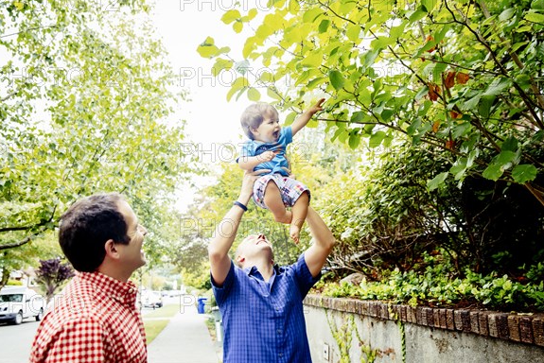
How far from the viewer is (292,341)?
2.52 metres

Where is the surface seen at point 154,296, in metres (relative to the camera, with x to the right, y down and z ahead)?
(-12.09, 11.85, 46.43)

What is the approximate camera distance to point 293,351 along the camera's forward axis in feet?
8.18

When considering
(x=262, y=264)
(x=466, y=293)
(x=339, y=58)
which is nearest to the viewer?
(x=339, y=58)

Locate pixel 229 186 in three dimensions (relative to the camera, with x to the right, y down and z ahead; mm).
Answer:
(-1147, 140, 12120)

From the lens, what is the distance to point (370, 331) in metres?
4.94

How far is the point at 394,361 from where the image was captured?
435 cm

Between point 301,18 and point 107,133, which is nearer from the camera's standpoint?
point 301,18

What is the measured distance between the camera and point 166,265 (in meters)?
28.1

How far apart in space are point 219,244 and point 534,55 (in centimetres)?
207

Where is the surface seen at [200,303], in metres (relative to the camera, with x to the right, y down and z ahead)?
(-4.03, 6.86, 25.24)

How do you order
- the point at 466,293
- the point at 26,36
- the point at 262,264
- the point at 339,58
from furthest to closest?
the point at 26,36 → the point at 466,293 → the point at 262,264 → the point at 339,58

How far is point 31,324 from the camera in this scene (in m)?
25.3

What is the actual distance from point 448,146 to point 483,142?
102cm

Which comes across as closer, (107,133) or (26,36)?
(26,36)

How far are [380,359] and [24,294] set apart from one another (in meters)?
27.5

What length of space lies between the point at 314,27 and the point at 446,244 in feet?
11.1

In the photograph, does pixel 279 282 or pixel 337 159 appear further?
pixel 337 159

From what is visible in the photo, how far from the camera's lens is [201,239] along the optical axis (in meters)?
18.6

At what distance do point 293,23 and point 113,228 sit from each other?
158 centimetres

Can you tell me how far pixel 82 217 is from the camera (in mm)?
1660

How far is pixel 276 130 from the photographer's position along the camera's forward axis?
241 centimetres

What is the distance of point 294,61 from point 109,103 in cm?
825
